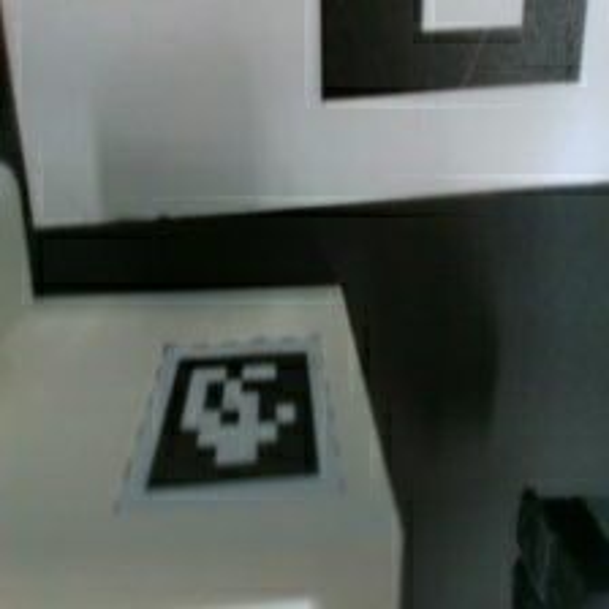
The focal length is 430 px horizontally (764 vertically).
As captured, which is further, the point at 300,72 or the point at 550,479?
the point at 550,479

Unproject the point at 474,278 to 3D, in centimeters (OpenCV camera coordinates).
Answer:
(3.4, -0.2, 8.7)

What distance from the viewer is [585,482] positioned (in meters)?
0.100

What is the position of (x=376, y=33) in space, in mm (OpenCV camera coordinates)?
(12, -26, 76)

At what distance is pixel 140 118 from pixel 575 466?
102mm

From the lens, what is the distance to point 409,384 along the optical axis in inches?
3.57

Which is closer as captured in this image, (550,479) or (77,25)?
(77,25)

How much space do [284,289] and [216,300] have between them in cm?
1.3

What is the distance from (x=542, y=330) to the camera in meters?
0.091

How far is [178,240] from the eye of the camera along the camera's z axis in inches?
3.19

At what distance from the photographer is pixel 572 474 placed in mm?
99

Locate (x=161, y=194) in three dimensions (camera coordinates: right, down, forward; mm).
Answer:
(-27, -11, 79)

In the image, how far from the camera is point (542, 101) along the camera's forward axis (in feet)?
0.265

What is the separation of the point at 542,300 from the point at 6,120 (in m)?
0.104

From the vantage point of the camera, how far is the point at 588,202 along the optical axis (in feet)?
0.282

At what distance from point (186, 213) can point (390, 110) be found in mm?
39

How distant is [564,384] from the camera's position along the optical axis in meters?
0.094

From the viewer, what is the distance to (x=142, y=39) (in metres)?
0.074

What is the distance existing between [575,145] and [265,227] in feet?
0.198
